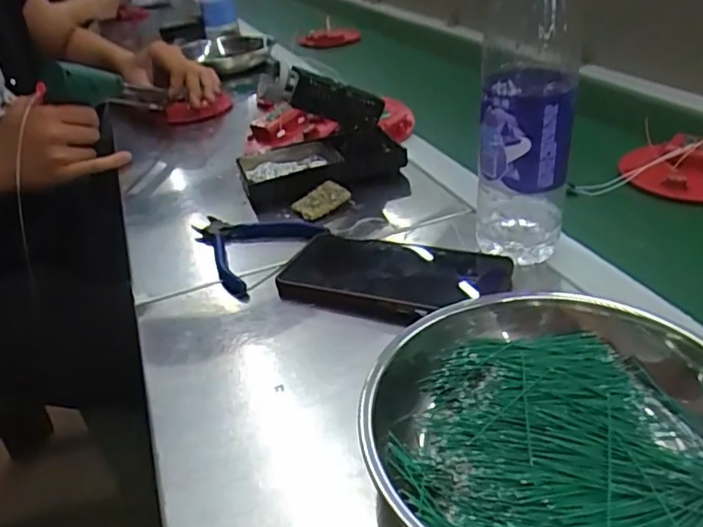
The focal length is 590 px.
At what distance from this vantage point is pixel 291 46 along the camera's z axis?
4.182 feet

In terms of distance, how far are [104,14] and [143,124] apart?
127.0 centimetres

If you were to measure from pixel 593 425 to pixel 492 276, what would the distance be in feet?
0.553

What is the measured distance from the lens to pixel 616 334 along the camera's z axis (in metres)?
0.348

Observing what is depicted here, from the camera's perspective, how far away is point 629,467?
0.274 m

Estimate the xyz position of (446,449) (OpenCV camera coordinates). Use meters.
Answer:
(0.047, 0.092, 0.295)

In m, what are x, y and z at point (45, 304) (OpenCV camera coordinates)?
(-0.375, 0.050, 0.722)

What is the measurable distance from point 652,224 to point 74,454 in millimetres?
1274

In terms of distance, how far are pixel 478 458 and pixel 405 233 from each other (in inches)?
10.99

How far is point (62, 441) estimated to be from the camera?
4.420ft

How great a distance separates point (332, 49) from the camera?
4.321 ft

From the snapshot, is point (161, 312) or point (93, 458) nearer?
point (161, 312)

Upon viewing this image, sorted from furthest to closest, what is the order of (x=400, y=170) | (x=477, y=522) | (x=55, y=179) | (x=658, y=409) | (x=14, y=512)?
(x=14, y=512), (x=55, y=179), (x=400, y=170), (x=658, y=409), (x=477, y=522)

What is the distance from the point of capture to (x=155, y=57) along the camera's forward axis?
85.3 centimetres

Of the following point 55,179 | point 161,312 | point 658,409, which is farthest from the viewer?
point 55,179

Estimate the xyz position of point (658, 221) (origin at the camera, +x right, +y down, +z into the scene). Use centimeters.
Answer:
(27.1, -3.7, 52.8)

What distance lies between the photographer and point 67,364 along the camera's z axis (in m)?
0.753

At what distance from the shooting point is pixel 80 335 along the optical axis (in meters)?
0.736

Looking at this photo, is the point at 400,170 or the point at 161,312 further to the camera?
the point at 400,170

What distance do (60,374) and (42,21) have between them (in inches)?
26.80

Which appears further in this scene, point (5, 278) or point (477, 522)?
point (5, 278)

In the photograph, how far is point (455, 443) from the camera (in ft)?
0.965

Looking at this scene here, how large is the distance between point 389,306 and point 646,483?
0.187m
